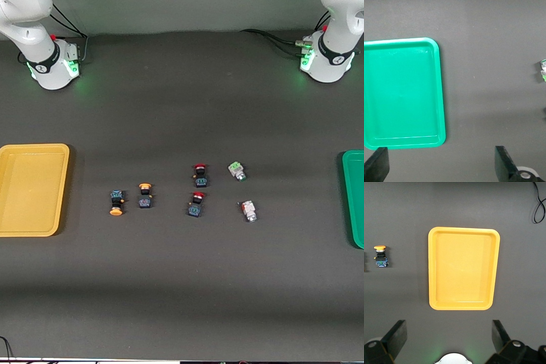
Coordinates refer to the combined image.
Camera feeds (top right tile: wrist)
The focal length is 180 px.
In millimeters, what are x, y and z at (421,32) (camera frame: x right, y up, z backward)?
(-96, 169, -525)

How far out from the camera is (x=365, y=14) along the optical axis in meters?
0.52

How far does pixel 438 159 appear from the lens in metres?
0.61

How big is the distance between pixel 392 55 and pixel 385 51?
2.3 cm

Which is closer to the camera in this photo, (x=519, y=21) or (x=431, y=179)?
(x=519, y=21)

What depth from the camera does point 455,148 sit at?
0.60 m

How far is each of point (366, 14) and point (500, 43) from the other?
1.298 ft

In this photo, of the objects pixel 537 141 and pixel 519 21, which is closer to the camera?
pixel 519 21

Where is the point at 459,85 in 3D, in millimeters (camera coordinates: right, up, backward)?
(13, 16, -558)

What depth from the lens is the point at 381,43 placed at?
1.695 feet

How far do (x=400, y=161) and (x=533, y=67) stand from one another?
1.721 feet

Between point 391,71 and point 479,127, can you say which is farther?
point 479,127

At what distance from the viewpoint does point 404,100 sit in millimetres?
569

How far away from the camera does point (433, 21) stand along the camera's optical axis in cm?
51.9

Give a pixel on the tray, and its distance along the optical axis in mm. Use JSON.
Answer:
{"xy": [395, 91], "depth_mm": 563}

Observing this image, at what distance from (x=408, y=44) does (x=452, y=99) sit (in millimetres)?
209

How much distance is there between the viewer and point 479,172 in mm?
621

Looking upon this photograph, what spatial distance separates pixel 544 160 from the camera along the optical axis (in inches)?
24.06
